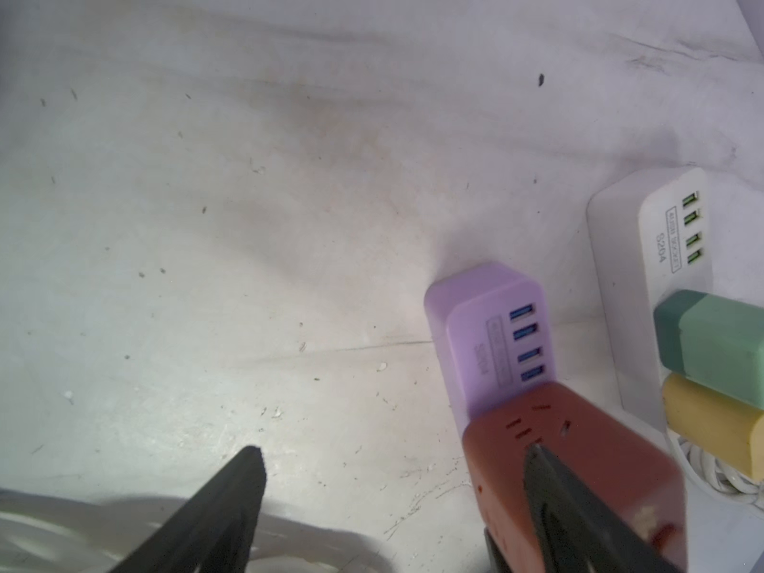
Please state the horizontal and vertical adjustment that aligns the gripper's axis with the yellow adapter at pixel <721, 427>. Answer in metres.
It's 0.175m to the right and 0.057m down in the gripper's frame.
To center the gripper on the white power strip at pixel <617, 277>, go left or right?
That's right.
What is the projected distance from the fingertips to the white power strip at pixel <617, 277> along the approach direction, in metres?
Estimated 0.110m.
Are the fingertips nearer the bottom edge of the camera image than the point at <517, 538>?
Nope.
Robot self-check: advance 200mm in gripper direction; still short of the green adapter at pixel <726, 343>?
nope
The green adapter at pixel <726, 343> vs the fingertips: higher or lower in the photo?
The green adapter at pixel <726, 343> is higher in the photo.
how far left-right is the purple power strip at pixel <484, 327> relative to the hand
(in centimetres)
My estimate is 3.7cm to the right.
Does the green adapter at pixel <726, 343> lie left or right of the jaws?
right
